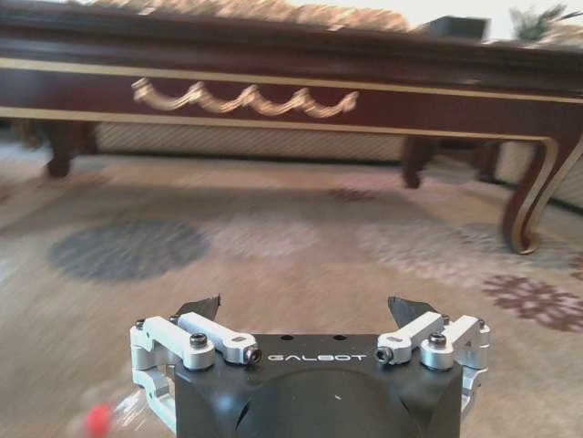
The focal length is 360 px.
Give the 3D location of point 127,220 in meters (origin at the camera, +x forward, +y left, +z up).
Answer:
(1.047, 0.470, 0.003)

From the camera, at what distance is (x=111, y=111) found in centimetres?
70.5

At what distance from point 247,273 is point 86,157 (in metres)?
1.436

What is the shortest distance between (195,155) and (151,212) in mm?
865

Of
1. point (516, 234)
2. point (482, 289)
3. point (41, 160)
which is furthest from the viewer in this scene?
point (41, 160)

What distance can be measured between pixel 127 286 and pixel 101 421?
0.324 metres

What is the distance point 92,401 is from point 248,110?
1.854ft

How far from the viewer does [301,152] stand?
1936 millimetres

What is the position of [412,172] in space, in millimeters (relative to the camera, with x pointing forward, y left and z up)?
(1527, -536, 209)

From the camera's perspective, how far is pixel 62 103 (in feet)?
2.254

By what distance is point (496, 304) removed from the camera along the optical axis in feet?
2.346

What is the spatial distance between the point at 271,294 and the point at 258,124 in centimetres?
35.4

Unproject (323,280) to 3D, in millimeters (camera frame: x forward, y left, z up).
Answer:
(788, -81, -130)

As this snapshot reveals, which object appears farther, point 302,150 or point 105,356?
point 302,150

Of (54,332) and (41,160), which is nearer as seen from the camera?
(54,332)

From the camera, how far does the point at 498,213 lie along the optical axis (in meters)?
1.254

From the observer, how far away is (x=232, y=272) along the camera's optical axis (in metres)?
0.797

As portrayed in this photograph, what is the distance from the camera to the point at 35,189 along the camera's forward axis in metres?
1.255

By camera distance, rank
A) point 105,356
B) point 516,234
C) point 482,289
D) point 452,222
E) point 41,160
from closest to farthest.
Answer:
1. point 105,356
2. point 482,289
3. point 516,234
4. point 452,222
5. point 41,160

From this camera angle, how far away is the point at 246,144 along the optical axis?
191.4cm

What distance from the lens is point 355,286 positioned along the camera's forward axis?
769 mm

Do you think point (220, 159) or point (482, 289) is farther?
point (220, 159)

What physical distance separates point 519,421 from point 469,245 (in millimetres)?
564
